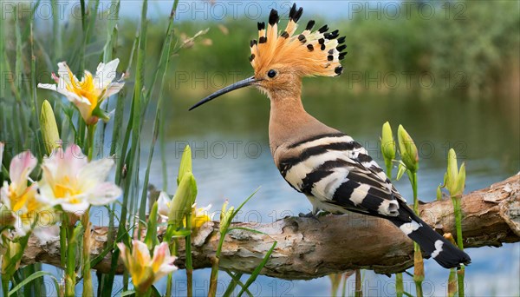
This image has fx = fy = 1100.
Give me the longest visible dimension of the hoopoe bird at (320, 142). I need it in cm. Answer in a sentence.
A ruler laid along the hoopoe bird at (320, 142) would read about 28 centimeters.

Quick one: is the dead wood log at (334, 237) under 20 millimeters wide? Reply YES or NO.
NO.

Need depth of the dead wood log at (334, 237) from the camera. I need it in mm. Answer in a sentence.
Along the camera's viewing axis, the dead wood log at (334, 237) is 960 millimeters out.

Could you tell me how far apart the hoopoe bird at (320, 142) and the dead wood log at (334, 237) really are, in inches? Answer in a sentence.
distance from the hoopoe bird at (320, 142) to the dead wood log at (334, 237) is roughly 4 inches

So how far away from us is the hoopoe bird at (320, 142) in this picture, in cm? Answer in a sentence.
In this image, the depth of the hoopoe bird at (320, 142) is roughly 100 centimeters.

